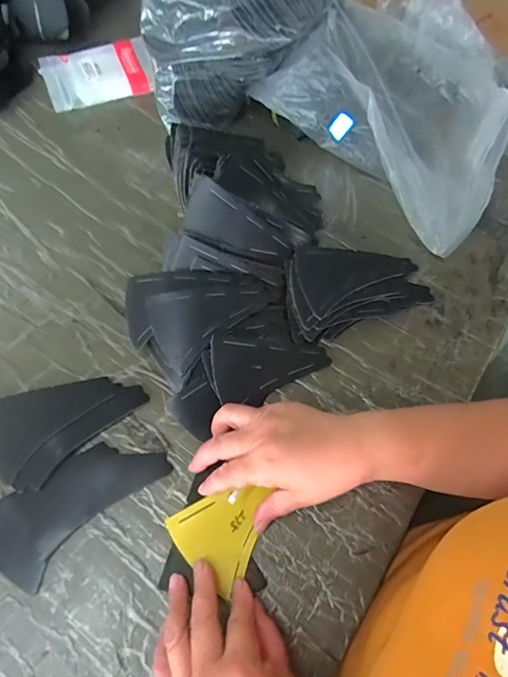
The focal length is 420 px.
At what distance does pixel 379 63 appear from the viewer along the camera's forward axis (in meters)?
0.535

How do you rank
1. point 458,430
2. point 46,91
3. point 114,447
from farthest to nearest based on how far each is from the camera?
point 46,91, point 114,447, point 458,430

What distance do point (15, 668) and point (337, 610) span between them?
24.9cm

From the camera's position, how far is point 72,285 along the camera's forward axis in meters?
0.480

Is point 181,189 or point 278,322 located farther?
point 181,189

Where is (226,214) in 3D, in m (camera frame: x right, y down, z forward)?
(-0.029, -0.130, 0.444)

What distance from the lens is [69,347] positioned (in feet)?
1.462

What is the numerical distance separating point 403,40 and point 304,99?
14.5cm

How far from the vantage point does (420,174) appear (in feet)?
1.661

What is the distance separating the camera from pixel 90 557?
0.357 metres

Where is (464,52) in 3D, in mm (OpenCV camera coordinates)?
(266, -361, 537)

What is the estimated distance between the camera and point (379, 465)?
0.334m

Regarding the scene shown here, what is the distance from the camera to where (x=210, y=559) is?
35.7 cm

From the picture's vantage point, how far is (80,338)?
0.451m

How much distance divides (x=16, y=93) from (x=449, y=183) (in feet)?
2.013

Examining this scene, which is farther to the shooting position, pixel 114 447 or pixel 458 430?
pixel 114 447

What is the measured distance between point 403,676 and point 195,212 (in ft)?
1.325

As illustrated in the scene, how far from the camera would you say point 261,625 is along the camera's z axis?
319 millimetres

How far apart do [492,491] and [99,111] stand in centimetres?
66.6

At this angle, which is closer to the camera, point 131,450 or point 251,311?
point 131,450

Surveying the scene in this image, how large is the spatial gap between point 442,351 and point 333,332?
0.120 m

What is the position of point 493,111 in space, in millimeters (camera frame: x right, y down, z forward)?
(292, -277, 518)

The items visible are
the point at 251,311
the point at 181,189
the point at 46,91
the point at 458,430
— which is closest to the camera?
the point at 458,430
